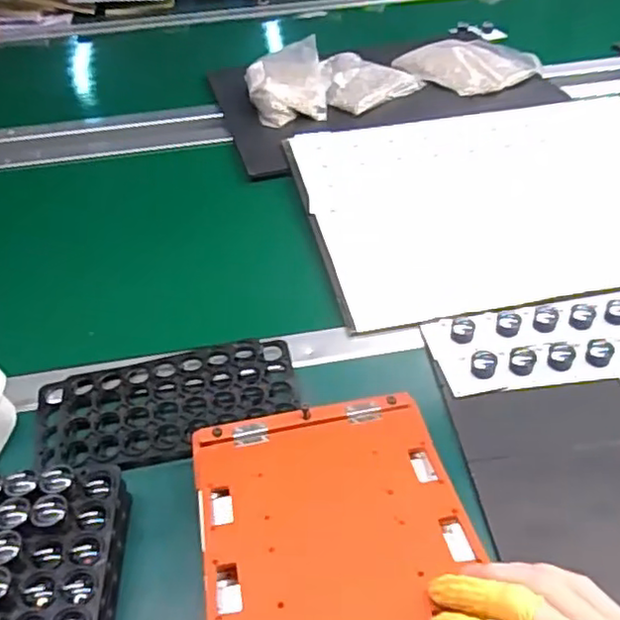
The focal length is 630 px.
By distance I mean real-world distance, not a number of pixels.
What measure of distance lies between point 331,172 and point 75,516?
0.50 meters

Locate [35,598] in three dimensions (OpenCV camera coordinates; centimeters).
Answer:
(-16.8, 17.7, 38.3)

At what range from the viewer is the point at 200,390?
529 mm

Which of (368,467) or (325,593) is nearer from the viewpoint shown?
(325,593)

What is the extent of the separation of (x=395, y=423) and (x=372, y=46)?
1.17 m

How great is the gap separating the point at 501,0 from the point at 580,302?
3.464 feet

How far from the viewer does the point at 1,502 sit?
1.350 feet

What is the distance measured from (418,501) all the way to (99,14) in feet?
4.11

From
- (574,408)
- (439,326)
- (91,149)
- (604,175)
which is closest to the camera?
(574,408)

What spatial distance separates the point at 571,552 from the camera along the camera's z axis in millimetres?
406

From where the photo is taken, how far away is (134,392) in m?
0.53

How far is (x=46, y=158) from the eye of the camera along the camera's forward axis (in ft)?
2.83

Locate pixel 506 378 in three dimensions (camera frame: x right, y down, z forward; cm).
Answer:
(16.4, 5.7, 52.2)

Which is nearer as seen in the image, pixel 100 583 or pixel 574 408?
pixel 100 583

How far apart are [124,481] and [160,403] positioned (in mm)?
74

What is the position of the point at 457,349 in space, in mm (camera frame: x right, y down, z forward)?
(130, 35, 552)

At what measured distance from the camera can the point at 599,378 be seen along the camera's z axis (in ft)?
1.70

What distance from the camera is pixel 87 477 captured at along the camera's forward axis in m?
0.44

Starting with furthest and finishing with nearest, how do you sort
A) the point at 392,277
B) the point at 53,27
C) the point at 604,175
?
the point at 53,27 → the point at 604,175 → the point at 392,277

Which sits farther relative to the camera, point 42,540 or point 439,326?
point 439,326

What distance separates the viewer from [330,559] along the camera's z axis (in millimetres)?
367

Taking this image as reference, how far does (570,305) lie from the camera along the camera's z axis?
56.6 cm

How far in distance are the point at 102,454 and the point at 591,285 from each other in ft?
1.56
